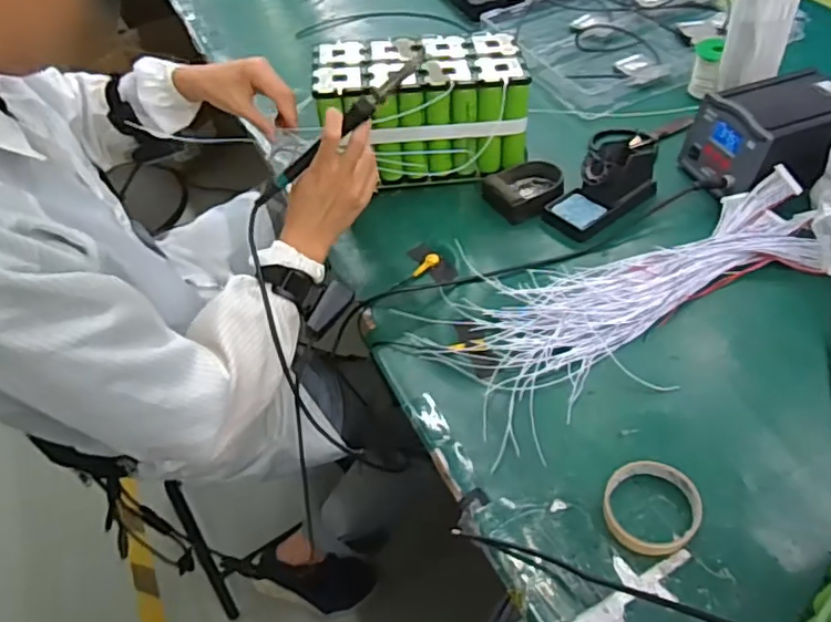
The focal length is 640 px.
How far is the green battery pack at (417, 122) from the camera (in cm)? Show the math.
Opposite edges: (311, 93), (530, 93)
Actual size across the line of sight: about 30.1 cm
Size in pixels = 530 - 311 = 219 px
Distance = focal length * actual size / size in pixels = 640 * 30.1 / 219 = 88.0 cm
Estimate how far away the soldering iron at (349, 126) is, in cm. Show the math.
Opposite edges: (259, 205), (424, 53)
Actual size across the line of sight: about 24.2 cm
Size in pixels = sqrt((424 - 259)^2 + (205 - 53)^2) = 224 px
Distance = focal length * actual size / size in pixels = 640 * 24.2 / 224 = 69.1 cm
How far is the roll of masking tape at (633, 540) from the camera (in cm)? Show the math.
Opposite edges: (601, 509), (703, 509)
Actual size across the line of sight: about 9.1 cm
Size in pixels = 703 - 601 = 102 px
Distance = focal length * actual size / size in pixels = 640 * 9.1 / 102 = 57.1 cm
